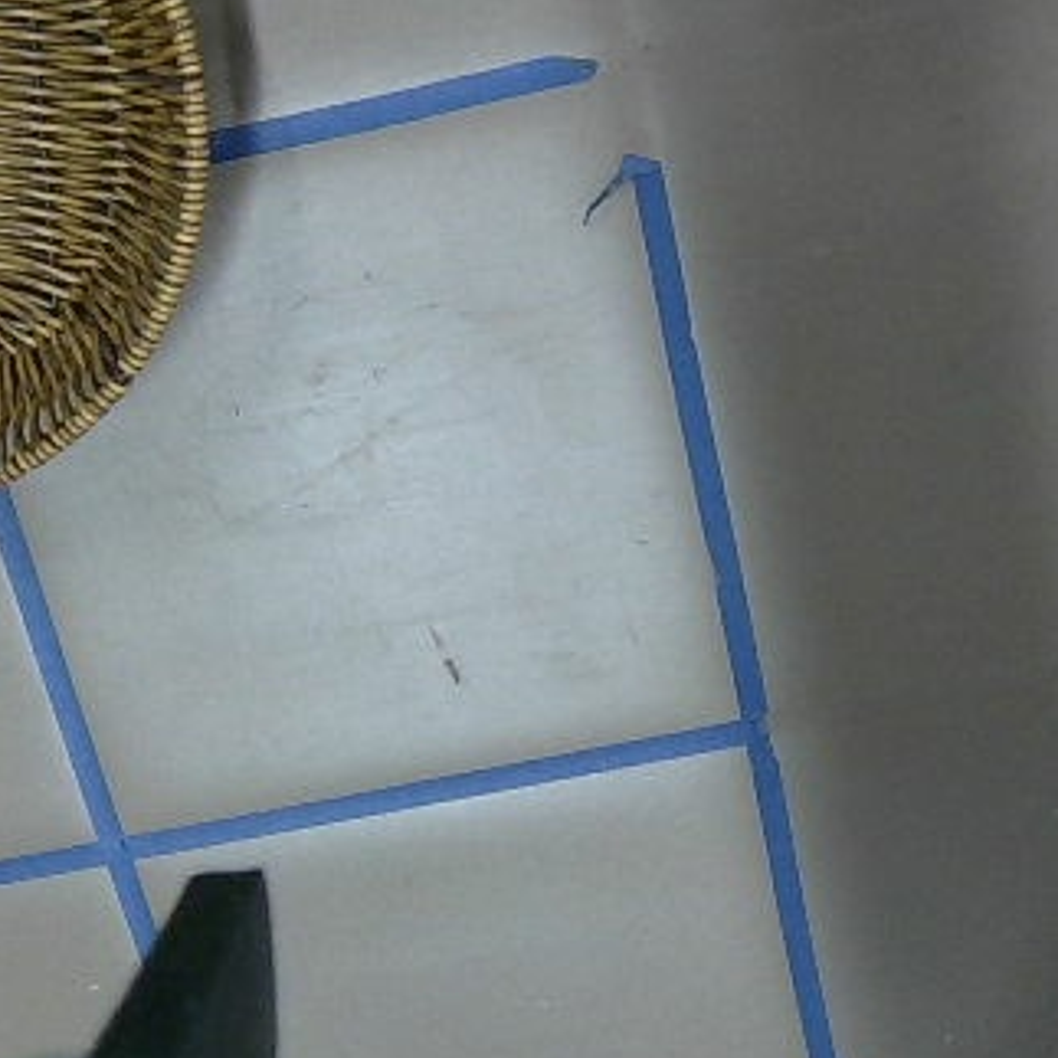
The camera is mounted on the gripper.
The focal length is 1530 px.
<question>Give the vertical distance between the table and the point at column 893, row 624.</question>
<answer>The point at column 893, row 624 is 0.0 cm above the table.</answer>
